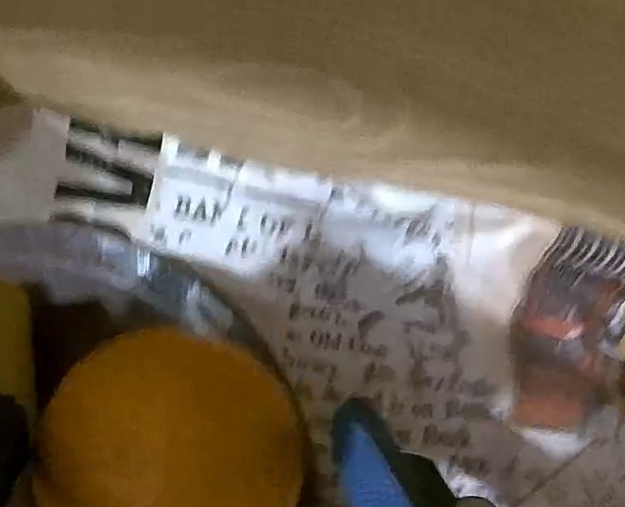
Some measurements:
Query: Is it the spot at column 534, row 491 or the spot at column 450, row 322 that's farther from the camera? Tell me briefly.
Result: Probably the spot at column 450, row 322.
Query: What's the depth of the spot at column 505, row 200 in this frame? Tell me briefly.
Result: That's 8.0 inches.
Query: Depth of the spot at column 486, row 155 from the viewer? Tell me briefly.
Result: It's roughly 7.6 inches from the lens.
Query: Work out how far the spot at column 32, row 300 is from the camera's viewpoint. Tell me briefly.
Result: 6.0 inches, roughly.
